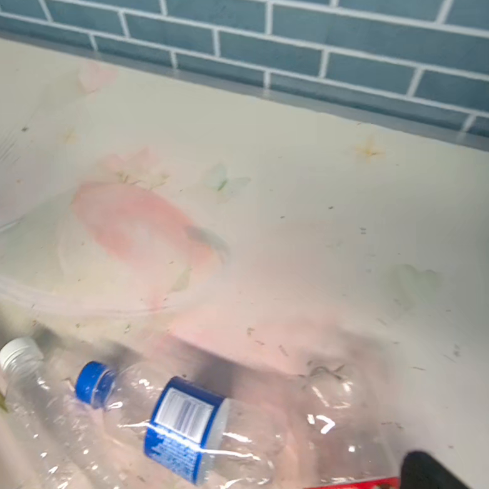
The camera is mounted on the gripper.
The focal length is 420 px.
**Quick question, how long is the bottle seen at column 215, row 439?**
approx. 156 mm

